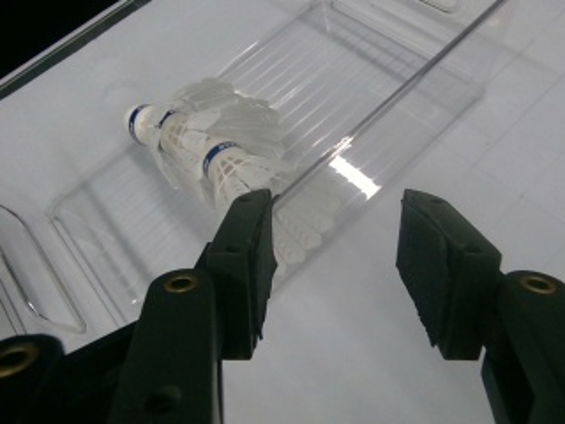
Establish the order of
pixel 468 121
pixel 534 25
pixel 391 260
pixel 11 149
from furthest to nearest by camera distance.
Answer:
pixel 11 149
pixel 534 25
pixel 468 121
pixel 391 260

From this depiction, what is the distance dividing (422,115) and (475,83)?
0.041 m

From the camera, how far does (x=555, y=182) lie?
0.642 ft

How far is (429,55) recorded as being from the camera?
0.252 m

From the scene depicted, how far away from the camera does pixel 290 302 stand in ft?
0.651

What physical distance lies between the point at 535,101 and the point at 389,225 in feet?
0.395

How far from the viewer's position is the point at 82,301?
0.737ft

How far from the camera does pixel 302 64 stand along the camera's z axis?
0.270m

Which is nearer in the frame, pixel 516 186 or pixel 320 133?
pixel 516 186

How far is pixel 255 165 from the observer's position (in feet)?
0.574

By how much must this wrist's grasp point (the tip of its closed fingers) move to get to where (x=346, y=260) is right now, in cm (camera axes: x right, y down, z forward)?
(1.8, 1.9, 9.0)

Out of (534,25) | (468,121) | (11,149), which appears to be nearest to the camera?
(468,121)

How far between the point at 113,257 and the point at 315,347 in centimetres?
13.0

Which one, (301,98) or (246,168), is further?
(301,98)

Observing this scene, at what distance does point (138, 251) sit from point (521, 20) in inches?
11.50

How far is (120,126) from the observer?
280 millimetres

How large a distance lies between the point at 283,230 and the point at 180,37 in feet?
0.647

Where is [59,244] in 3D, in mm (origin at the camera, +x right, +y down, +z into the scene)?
(-137, 20, 244)

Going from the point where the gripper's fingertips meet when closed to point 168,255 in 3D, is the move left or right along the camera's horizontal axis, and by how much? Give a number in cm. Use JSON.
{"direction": "left", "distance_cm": 8.1}

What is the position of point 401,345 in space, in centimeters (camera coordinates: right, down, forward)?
(5.7, 6.3, 17.8)

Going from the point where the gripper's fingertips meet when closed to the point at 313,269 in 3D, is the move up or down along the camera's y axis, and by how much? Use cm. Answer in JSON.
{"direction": "down", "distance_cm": 2.4}

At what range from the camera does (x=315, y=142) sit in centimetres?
23.8

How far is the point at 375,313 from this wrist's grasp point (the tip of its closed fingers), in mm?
92

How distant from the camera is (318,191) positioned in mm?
221

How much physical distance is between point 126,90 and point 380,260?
0.747 feet

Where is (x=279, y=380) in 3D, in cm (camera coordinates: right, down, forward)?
(-0.1, 8.0, 18.3)

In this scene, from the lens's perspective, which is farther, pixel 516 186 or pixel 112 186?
pixel 112 186
